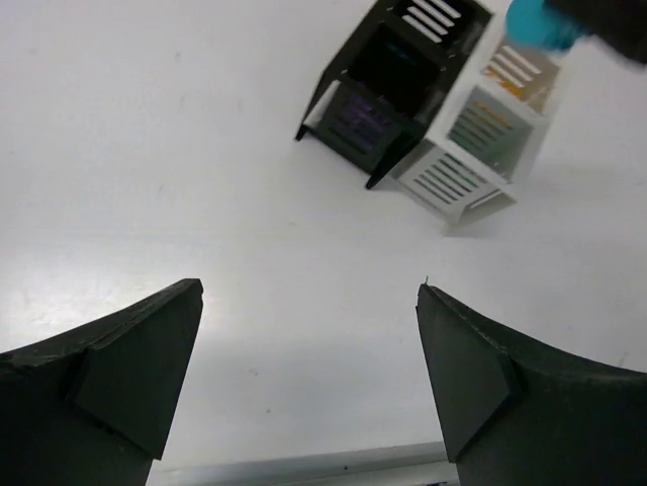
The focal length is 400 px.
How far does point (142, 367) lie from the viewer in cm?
10.2

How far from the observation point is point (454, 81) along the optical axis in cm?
38.0

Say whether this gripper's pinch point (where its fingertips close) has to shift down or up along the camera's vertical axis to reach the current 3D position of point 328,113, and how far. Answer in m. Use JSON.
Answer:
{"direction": "up", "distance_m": 0.153}

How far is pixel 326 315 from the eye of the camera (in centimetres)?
42.9

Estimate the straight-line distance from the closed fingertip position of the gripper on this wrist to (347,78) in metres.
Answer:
0.26

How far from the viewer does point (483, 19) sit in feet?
1.34

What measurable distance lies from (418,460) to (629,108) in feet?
2.08

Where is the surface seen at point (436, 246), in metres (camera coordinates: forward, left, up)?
(0.483, -0.137, 0.000)

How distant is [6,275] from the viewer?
35.8 centimetres

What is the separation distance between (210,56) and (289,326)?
322 mm

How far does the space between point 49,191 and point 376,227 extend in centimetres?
34.2

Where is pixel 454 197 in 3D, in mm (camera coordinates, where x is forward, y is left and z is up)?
(433, -143, 53)

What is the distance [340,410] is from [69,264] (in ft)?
0.99

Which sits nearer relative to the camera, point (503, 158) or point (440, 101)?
point (440, 101)

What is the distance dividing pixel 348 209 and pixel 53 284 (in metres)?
0.31

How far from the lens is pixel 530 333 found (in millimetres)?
493

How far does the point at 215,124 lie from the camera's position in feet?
1.45

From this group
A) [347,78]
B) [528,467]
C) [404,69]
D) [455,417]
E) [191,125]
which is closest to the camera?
[528,467]

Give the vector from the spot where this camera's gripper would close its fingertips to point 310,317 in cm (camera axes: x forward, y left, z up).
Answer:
(27.5, 0.7, -5.9)

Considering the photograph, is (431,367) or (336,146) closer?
(431,367)

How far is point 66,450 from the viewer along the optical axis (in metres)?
0.07

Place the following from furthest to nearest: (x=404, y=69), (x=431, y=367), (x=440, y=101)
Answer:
(x=404, y=69) → (x=440, y=101) → (x=431, y=367)

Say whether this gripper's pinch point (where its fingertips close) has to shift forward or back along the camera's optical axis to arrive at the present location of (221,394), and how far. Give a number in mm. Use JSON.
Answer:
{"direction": "forward", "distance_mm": 235}

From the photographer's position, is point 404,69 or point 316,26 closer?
point 404,69

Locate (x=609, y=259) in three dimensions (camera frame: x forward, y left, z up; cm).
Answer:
(55.3, -40.2, -1.8)

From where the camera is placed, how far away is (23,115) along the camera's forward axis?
15.41 inches

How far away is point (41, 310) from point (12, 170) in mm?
139
